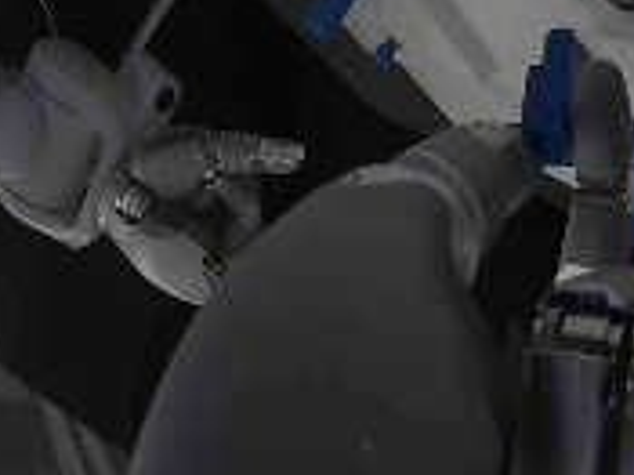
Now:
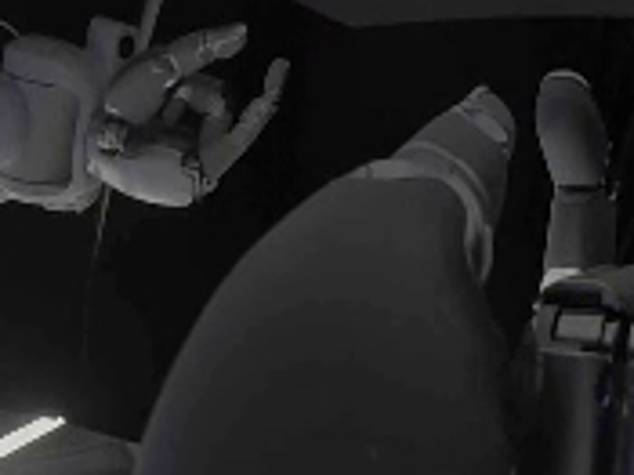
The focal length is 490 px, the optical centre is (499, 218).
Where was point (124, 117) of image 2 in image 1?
[150, 186]
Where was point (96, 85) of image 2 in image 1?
[125, 133]
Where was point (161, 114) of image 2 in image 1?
[190, 197]
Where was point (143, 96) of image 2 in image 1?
[177, 176]
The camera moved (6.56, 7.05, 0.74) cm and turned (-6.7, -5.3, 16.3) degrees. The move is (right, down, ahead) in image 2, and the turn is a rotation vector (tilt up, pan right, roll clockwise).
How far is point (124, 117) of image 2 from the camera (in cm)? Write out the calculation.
In image 1: (150, 186)
Lens distortion: too large to triangulate
Depth by eye ~ 29.8 cm
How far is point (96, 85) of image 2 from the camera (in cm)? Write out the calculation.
In image 1: (125, 133)
Lens distortion: too large to triangulate
Depth by eye ~ 30.0 cm
